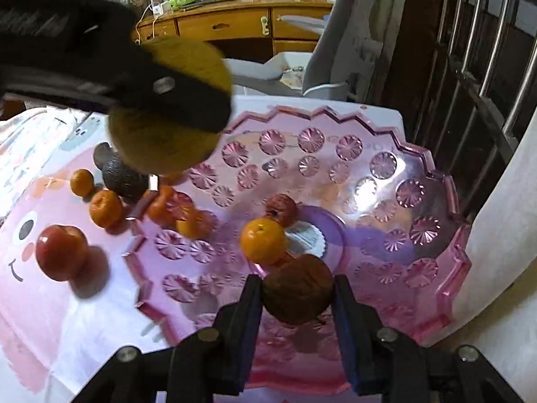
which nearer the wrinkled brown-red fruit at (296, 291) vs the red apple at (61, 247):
the wrinkled brown-red fruit
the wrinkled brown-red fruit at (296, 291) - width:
3 cm
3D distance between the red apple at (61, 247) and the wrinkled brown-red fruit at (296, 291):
26 cm
